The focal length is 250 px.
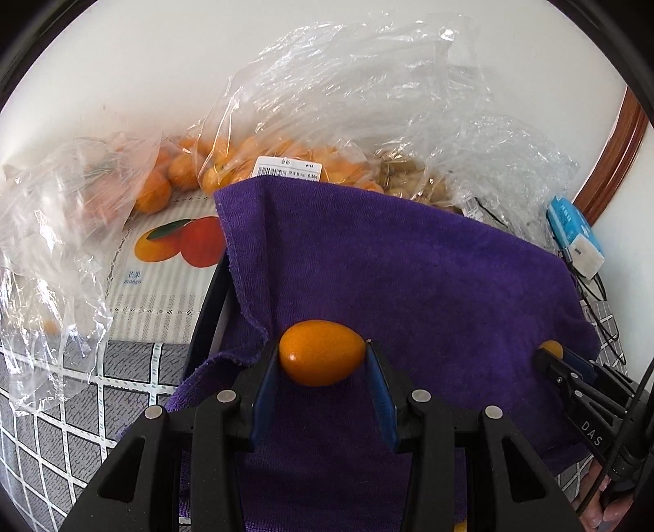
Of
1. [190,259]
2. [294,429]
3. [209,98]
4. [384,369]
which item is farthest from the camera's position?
[209,98]

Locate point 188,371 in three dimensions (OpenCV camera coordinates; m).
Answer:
(-0.058, 0.038, 0.094)

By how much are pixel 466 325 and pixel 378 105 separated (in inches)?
8.29

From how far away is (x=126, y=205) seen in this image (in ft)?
0.405

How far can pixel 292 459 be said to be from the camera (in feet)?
0.336

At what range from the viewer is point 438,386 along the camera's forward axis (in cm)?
13.4

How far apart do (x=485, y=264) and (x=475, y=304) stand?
0.159ft

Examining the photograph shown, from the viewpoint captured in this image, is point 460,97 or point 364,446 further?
point 460,97

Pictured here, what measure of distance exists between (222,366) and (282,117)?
0.662 ft

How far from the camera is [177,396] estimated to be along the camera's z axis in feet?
0.275

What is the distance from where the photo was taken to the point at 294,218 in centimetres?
17.1

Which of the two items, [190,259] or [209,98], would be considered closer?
[190,259]

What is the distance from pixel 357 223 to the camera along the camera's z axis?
178 millimetres

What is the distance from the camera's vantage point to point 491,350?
0.151m

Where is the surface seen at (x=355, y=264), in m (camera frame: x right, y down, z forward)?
(0.023, -0.014, 0.176)

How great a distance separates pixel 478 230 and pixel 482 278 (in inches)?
1.64

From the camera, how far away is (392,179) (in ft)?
0.705

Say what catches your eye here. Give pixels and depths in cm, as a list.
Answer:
- purple terry towel (408, 278): 17.6 cm
- white barcode label (288, 169): 18.1 cm
